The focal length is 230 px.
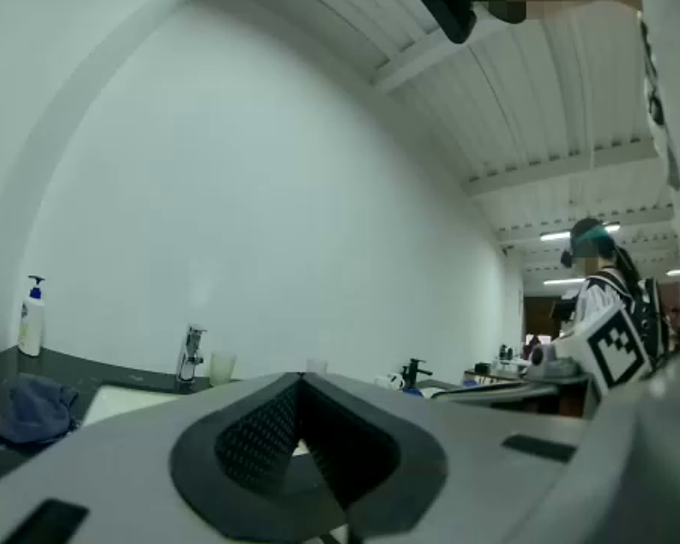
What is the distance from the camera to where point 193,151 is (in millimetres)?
603

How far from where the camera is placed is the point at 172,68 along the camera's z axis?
51.1 centimetres

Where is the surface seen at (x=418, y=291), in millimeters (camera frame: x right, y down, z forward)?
(530, 133, 1537)

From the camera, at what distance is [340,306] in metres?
1.043

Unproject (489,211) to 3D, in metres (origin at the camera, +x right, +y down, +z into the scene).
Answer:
(2.111, -0.803, 2.942)

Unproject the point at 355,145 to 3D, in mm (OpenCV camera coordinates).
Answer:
(103, -703, 1172)

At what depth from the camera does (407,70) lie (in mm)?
1267

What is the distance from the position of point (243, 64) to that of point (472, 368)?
10.811 feet

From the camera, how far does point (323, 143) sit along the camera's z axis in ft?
3.315

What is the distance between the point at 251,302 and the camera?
0.751 meters

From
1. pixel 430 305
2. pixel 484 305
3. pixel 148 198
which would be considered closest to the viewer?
pixel 148 198

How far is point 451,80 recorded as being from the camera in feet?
4.548

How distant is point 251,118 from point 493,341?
3.967 metres

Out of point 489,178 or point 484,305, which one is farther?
point 484,305

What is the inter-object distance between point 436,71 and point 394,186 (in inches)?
40.54

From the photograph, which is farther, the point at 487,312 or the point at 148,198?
the point at 487,312

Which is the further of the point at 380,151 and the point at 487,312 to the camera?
the point at 487,312

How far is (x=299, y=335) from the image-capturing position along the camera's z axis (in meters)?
0.888

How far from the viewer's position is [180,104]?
553mm

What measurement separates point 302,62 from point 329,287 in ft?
3.979

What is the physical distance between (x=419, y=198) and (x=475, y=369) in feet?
6.296

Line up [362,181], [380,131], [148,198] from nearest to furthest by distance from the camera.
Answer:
[148,198] → [362,181] → [380,131]

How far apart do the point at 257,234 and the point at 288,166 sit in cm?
33.6
